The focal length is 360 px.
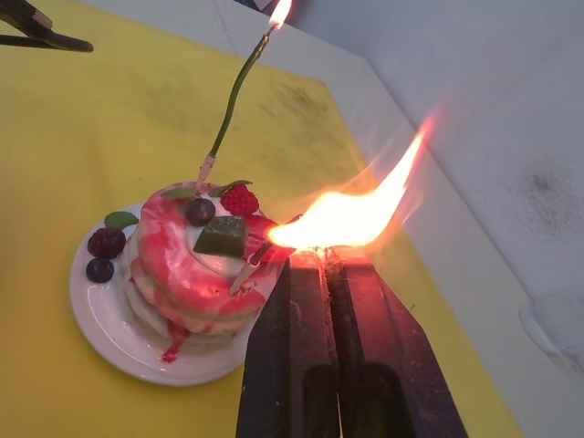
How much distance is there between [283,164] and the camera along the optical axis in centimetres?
39.0

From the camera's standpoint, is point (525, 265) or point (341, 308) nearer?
point (341, 308)

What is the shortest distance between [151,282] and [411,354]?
147mm

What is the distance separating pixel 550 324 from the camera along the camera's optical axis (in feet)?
1.613

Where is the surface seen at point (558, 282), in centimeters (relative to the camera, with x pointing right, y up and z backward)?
(41.8, -10.3, -54.9)

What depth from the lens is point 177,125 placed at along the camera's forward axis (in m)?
0.337

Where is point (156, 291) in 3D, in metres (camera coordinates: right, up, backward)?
(-0.068, -0.037, -0.175)

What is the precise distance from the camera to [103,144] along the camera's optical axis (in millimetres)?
275

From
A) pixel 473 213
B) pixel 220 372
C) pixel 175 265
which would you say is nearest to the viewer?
pixel 175 265

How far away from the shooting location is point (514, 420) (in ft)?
1.143

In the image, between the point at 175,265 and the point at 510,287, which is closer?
the point at 175,265

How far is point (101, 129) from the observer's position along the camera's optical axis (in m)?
0.284

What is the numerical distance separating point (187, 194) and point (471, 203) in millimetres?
612

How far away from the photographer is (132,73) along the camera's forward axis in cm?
34.8

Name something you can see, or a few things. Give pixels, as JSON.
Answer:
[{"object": "flaming match", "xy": [342, 222]}]

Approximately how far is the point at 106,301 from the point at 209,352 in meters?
0.064

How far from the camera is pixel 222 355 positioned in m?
0.208

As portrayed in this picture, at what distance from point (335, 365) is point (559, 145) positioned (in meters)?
0.665
